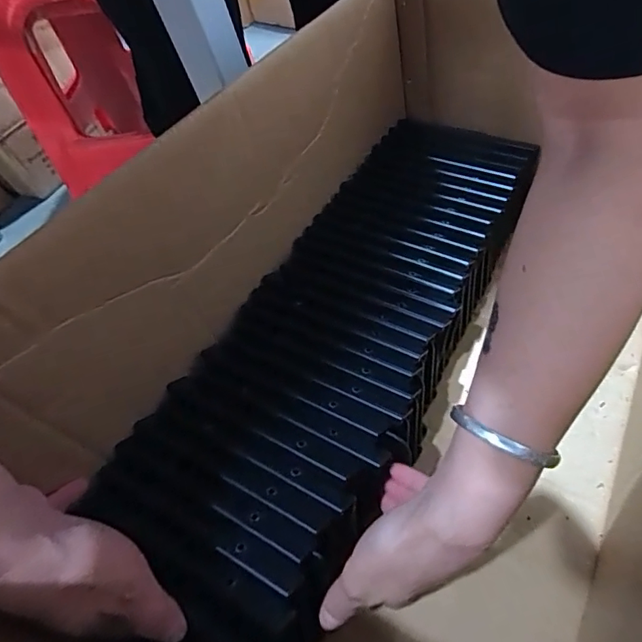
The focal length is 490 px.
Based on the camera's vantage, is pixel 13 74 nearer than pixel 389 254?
No

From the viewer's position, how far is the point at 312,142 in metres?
0.46

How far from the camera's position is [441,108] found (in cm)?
51.4

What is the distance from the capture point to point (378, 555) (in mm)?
268

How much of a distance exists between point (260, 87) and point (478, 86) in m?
0.25

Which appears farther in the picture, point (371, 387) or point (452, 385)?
point (452, 385)

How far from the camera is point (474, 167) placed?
481 mm

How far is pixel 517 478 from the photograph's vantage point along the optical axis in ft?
0.72

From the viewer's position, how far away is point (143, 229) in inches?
13.92

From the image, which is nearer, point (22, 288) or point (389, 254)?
point (22, 288)

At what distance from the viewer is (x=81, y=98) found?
116.8 cm

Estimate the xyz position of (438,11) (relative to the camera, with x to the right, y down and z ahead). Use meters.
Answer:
(0.118, -0.313, 0.439)

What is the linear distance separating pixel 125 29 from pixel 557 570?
0.62m

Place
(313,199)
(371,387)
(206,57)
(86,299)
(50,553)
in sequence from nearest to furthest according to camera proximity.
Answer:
(50,553) → (86,299) → (371,387) → (206,57) → (313,199)

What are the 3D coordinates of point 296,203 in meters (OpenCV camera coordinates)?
(-0.019, -0.118, 0.476)

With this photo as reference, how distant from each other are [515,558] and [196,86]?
1.568 feet

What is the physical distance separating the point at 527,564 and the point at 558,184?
288mm

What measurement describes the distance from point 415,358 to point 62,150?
32.95 inches

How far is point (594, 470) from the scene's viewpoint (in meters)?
0.38

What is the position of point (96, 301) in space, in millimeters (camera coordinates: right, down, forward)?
(-137, -18, 349)

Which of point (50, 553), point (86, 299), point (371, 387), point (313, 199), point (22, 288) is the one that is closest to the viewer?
point (50, 553)

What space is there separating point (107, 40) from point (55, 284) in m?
1.10

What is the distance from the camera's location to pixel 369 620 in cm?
36.8
